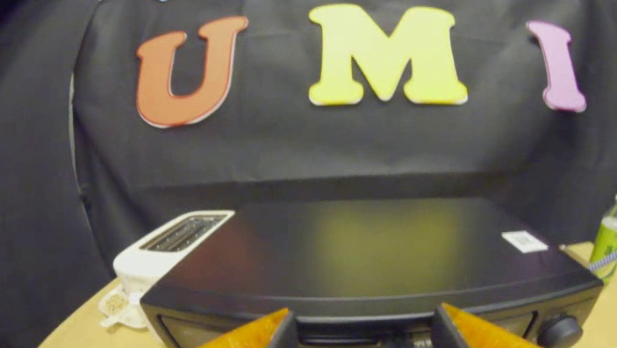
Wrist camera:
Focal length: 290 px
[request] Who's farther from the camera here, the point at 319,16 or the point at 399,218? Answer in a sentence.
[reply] The more distant is the point at 319,16.
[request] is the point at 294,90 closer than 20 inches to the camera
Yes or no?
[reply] No.
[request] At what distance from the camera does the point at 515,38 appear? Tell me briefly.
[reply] Roughly 20.4 inches from the viewpoint.
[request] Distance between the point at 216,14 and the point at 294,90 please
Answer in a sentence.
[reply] I'd say 13.8 inches.
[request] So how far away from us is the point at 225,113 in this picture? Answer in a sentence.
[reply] Its depth is about 24.2 inches.
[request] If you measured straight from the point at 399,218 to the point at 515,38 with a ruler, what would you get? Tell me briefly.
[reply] Roughly 26.5 inches.
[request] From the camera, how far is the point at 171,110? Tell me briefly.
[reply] Close to 24.7 inches.
